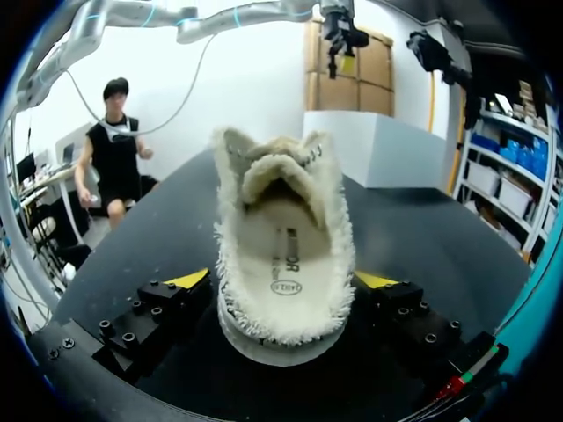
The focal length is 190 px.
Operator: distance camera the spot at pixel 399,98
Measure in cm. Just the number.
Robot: 119.2
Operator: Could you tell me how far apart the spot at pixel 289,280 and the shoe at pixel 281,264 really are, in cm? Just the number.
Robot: 1.5
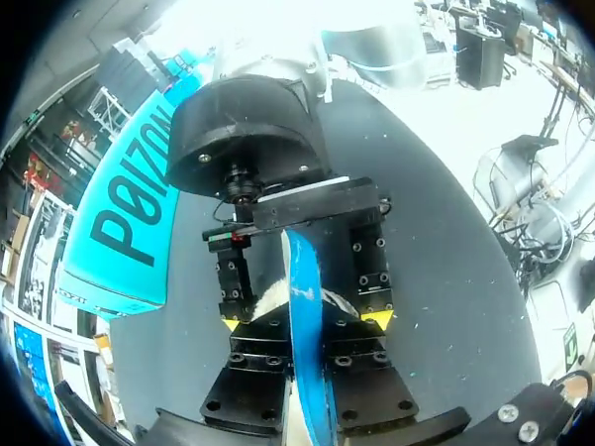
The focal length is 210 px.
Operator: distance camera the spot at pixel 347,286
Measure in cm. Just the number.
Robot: 15.5
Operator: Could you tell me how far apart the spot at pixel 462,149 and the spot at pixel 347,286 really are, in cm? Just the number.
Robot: 128.3
